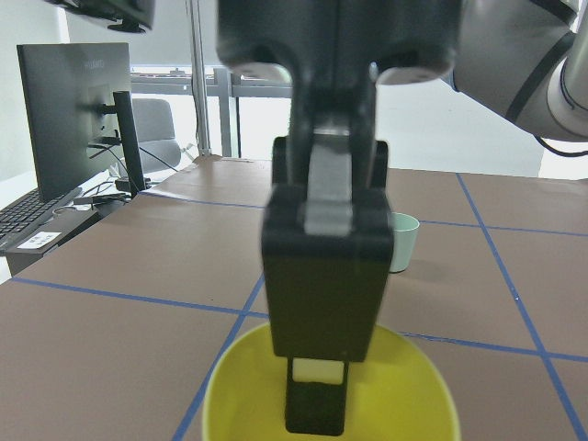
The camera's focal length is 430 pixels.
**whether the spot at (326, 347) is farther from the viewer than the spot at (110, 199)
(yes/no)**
no

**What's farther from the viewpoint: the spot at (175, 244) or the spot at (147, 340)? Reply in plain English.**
Depth comparison of the spot at (175, 244) and the spot at (147, 340): the farther is the spot at (175, 244).

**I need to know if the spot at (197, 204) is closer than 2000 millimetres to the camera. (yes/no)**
yes

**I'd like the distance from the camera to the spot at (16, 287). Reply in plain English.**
The spot at (16, 287) has a depth from the camera of 672 millimetres.

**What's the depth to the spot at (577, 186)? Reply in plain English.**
The spot at (577, 186) sits 1152 millimetres from the camera.

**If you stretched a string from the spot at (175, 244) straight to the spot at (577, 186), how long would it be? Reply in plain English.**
The actual distance between the spot at (175, 244) and the spot at (577, 186) is close to 1059 millimetres.

